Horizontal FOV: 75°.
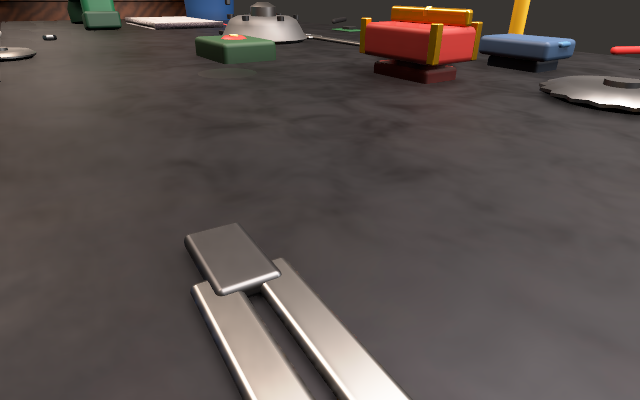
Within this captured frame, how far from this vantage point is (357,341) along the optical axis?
0.14 metres

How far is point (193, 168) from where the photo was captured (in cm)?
28.3

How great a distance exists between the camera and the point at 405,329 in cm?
15.0

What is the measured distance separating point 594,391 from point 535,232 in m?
0.10

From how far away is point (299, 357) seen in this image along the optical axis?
0.14 metres

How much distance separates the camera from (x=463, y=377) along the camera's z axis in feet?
0.43

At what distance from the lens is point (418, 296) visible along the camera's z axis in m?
0.17

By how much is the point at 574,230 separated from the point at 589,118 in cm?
25.9

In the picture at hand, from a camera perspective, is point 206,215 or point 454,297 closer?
point 454,297

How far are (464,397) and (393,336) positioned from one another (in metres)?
0.03

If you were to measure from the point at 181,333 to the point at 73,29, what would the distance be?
136.8cm

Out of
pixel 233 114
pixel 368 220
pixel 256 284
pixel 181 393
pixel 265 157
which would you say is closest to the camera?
pixel 181 393

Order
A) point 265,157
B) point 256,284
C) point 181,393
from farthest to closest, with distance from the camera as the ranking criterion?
point 265,157, point 256,284, point 181,393

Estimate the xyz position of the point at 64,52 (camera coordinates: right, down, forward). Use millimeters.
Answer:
(-477, -276, 779)

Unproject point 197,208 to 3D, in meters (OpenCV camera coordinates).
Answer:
(-0.068, 0.005, 0.231)

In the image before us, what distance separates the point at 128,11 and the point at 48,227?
191.6 centimetres

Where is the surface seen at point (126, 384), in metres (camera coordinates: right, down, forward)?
(-0.059, 0.056, 0.128)

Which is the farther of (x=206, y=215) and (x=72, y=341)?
(x=206, y=215)

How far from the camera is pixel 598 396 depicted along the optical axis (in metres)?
0.13

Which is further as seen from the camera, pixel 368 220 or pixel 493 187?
pixel 493 187

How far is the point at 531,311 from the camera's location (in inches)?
6.29

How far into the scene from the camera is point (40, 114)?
0.40 meters

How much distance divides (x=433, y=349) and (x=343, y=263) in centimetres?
5.7
